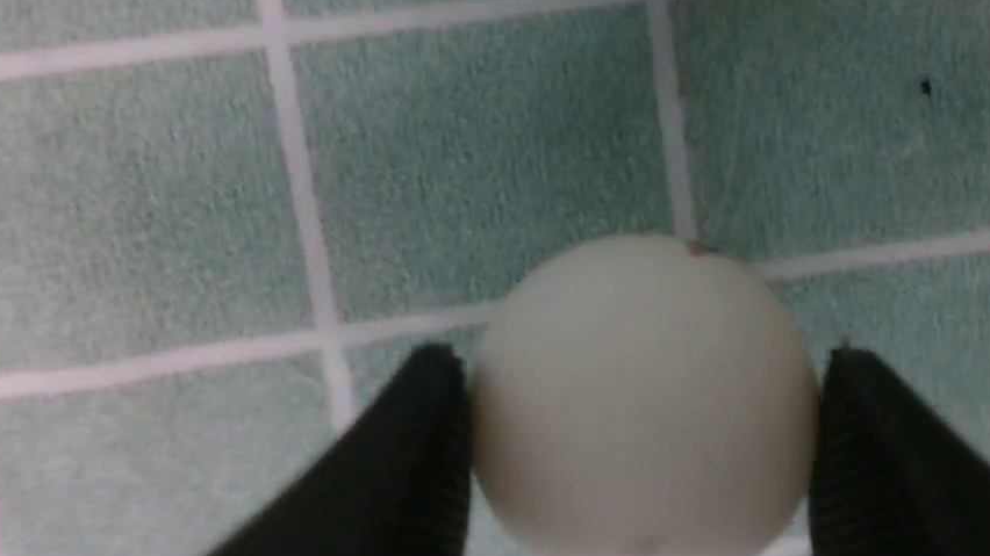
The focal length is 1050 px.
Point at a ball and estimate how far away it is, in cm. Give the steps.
Position in the image: (644, 376)
Edge pixels: (471, 399), (817, 407)
Apparent size = √((817 - 471)² + (407 - 399)²) = 346 px
Actual size ≈ 3.7 cm
Distance from the camera = focal length · actual size / apparent size = 1050 · 3.7 / 346 = 11.2 cm
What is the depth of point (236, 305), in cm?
13.7
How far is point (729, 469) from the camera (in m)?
0.103
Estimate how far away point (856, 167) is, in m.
0.143
